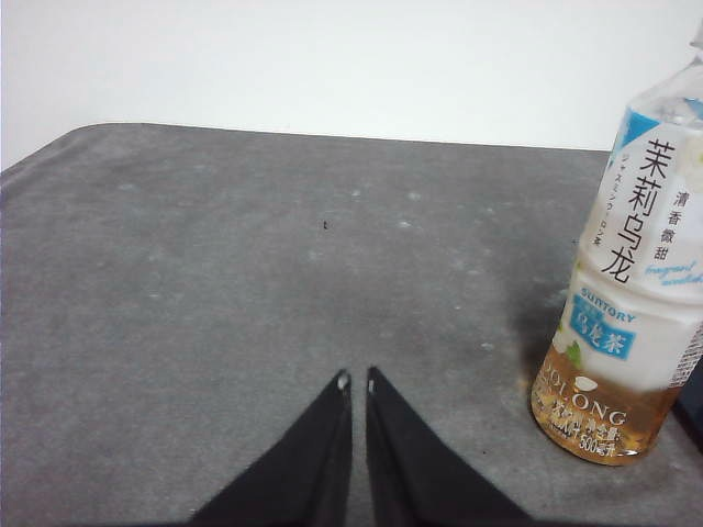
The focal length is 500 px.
Please tell me the depth of the pale tea bottle at (624, 318) as seen from the camera. Reply in plain English.
In this image, the depth of the pale tea bottle at (624, 318) is roughly 21.9 centimeters.

Roughly how far is the pale tea bottle at (624, 318) from the spot at pixel (415, 500) in the actual scene? Reply in plain English.
The 3D distance between the pale tea bottle at (624, 318) and the spot at pixel (415, 500) comes to 18.4 centimeters.

i need the depth for the spot at pixel (415, 500)
Reply in plain English.
Along the camera's viewing axis, the spot at pixel (415, 500) is 7.0 centimeters out.

does the spot at pixel (62, 314) sit closer to the lens than the spot at pixel (279, 131) does
Answer yes or no.
yes

How far is the spot at pixel (190, 407) from where the picture was taken? Reply in plain English.
Seen from the camera, the spot at pixel (190, 407) lies at a depth of 27.9 centimeters.

What's the z-distance of the spot at pixel (617, 141) from the camera? Reply in plain English.
The distance between the lens and the spot at pixel (617, 141) is 20.9 centimeters.

From this vantage point, how far off is the spot at pixel (527, 448)? Reply in plain English.
The camera sees the spot at pixel (527, 448) at a depth of 26.9 centimeters.

